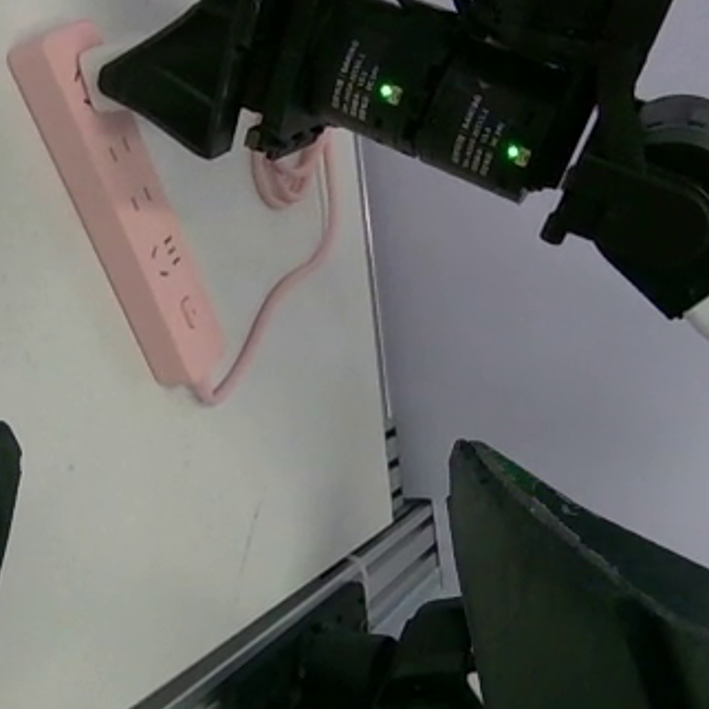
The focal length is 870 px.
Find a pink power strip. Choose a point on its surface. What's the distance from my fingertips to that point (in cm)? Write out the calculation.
Where the fingertips would meet: at (231, 453), depth ≈ 14.9 cm
Pink power strip: at (100, 153), depth ≈ 43.6 cm
Ahead = object depth − fingertip depth = 43.6 − 14.9 = 28.7 cm
Right of the fingertips ≈ -7.8 cm
Down from the fingertips ≈ -11.8 cm
Straight-line distance = √(ahead² + right² + down²) = √(28.7² + (-7.8)² + (-11.8)²) = 32.0 cm
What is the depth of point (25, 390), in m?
0.415
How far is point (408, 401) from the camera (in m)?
0.869
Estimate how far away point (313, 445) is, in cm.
66.9
